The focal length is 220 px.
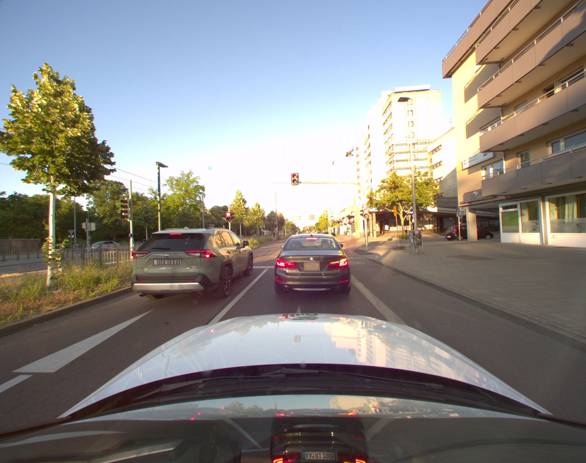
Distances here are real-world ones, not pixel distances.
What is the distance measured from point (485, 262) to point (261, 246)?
59.8ft

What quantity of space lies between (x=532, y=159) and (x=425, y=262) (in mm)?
9968

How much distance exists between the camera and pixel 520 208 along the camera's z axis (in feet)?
43.5

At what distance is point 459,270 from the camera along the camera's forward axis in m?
7.00

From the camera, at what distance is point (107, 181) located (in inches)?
294

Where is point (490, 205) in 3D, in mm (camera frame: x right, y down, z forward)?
(13812, -1757, 15690)

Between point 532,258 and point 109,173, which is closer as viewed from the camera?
point 109,173

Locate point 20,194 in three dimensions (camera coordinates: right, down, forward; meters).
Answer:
(-58.03, -7.42, 45.93)

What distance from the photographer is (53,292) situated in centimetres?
540

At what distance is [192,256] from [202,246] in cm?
26

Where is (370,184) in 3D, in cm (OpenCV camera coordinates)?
(2607, -1600, 7816)

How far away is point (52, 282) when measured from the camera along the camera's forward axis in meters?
5.97

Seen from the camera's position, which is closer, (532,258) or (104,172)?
(104,172)

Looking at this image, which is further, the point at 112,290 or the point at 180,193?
the point at 180,193

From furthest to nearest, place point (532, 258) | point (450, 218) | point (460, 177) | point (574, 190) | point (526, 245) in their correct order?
1. point (450, 218)
2. point (460, 177)
3. point (526, 245)
4. point (574, 190)
5. point (532, 258)

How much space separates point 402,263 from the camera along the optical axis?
8.95 metres

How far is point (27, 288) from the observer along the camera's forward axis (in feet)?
18.1

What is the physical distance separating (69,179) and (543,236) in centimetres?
2062

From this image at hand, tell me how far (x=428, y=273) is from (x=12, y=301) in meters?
10.5

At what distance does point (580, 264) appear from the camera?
663cm

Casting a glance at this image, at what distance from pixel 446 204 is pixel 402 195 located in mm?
16736

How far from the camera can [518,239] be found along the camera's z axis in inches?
529

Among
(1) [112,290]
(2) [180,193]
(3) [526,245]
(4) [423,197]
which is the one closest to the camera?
(1) [112,290]
